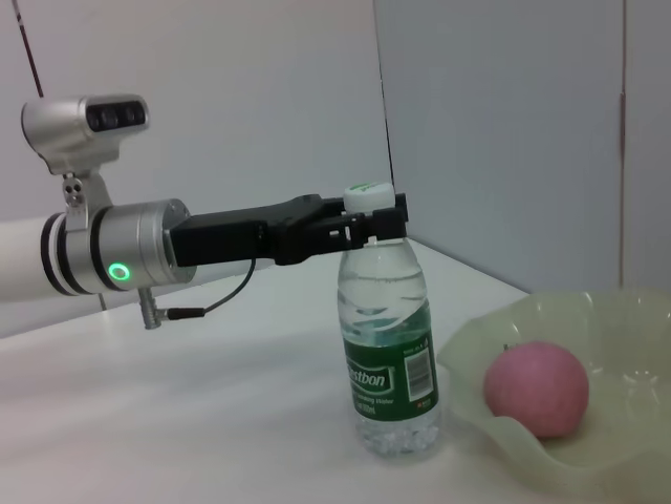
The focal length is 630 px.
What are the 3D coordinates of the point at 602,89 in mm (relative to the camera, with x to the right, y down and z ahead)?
(203, -128, 501)

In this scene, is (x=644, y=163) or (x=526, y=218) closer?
(x=644, y=163)

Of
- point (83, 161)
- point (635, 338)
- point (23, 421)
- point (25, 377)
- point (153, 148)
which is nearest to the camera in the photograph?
point (83, 161)

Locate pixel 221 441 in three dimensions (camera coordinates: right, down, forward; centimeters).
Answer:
(-8.9, 13.9, 47.3)

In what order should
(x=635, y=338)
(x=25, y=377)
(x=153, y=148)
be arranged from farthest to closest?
(x=153, y=148)
(x=25, y=377)
(x=635, y=338)

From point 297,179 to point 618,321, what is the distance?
0.459 metres

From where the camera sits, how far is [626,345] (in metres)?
0.478

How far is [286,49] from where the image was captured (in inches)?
30.30

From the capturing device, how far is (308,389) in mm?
524

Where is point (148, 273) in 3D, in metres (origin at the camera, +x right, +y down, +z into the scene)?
(-0.125, 0.013, 0.413)

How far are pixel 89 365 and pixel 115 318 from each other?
112 mm

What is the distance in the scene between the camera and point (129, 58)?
701mm

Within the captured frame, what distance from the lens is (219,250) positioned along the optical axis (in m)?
0.403

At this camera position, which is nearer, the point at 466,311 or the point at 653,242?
the point at 653,242

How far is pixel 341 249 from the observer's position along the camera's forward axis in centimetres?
38.7

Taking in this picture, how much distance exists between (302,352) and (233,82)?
13.80 inches

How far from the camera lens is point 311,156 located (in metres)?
0.826

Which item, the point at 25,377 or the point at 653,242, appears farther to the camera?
the point at 25,377

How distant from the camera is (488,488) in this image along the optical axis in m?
0.388

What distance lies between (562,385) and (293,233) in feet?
0.640

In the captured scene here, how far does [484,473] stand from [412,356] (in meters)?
0.086

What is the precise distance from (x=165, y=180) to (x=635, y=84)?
514 millimetres

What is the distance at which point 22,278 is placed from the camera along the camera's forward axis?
42.1 centimetres
